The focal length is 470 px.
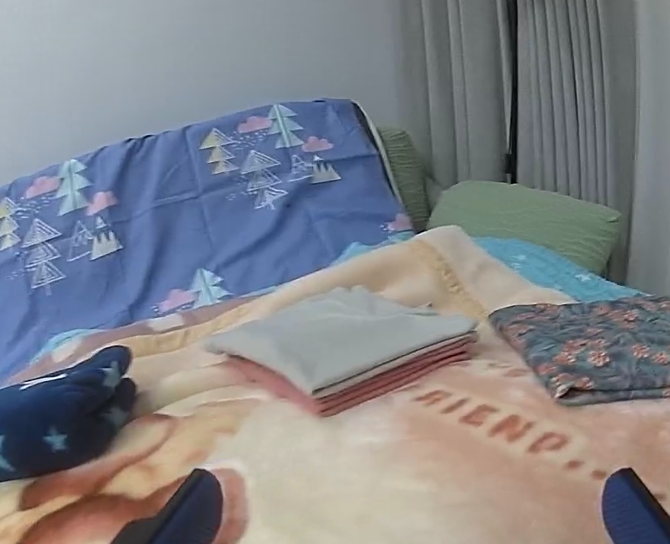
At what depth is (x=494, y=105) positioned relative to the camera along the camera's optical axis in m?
1.27

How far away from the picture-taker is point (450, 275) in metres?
0.78

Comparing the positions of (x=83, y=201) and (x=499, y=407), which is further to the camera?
(x=83, y=201)

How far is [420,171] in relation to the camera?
1.47 meters

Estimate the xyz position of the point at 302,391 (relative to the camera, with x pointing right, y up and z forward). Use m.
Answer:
(-0.032, -0.113, 0.436)

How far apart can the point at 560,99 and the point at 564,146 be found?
0.13 meters

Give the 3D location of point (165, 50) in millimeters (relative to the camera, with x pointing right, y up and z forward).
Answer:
(-541, 685, 1249)

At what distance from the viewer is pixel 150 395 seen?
0.56m

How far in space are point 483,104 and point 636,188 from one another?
551 millimetres

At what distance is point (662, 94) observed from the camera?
79.6 cm

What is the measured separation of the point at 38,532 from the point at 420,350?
418mm

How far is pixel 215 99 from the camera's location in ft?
4.43

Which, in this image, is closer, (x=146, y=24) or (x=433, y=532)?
(x=433, y=532)

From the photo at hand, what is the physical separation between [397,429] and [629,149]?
95.7 centimetres

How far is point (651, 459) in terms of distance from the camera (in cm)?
25.2

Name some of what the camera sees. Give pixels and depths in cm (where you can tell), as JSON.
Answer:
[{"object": "peach blanket", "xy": [410, 504], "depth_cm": 28.7}, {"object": "folded floral blue-grey garment", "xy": [631, 351], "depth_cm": 36.4}, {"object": "purple tree-print sheet", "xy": [136, 237], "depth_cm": 108.9}, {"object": "green pillow", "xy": [524, 222], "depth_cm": 100.5}, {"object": "dark blue star-print garment", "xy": [14, 427]}]

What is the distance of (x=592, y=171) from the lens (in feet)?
3.27

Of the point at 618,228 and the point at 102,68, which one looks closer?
the point at 618,228
